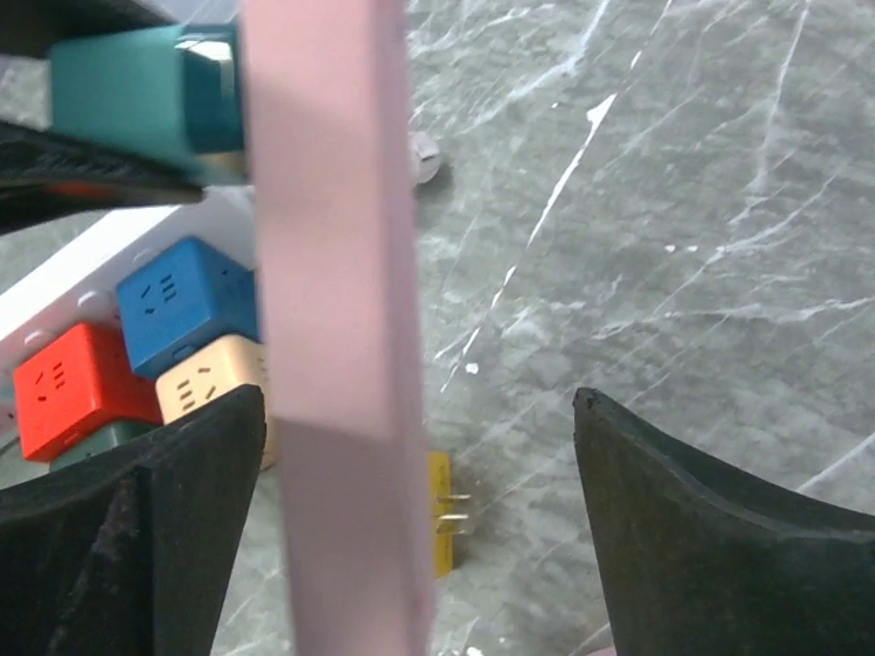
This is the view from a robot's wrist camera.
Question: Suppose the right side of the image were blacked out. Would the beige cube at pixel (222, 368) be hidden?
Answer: no

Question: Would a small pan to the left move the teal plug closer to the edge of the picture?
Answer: no

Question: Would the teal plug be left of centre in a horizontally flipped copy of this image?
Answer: no

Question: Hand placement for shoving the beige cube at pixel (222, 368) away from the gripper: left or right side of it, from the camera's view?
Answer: right

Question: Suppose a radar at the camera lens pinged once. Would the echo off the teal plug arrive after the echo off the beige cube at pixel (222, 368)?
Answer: no

